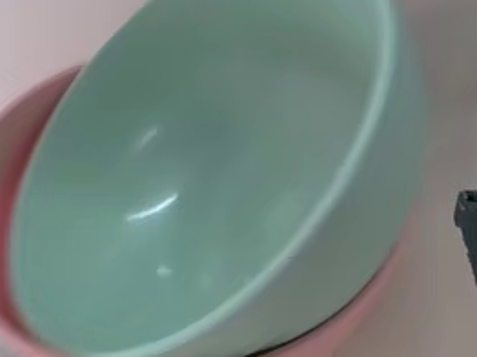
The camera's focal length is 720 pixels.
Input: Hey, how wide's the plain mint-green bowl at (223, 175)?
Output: Around 12.2 cm, I'd say.
